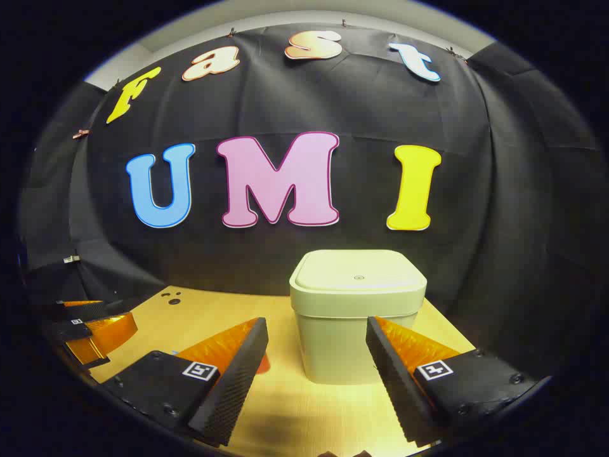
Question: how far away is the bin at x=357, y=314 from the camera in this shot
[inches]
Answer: About 9.0 inches from the camera.

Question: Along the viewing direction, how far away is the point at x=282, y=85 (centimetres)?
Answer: 45.6 centimetres.

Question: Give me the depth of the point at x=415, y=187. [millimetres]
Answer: The point at x=415, y=187 sits about 535 millimetres away.

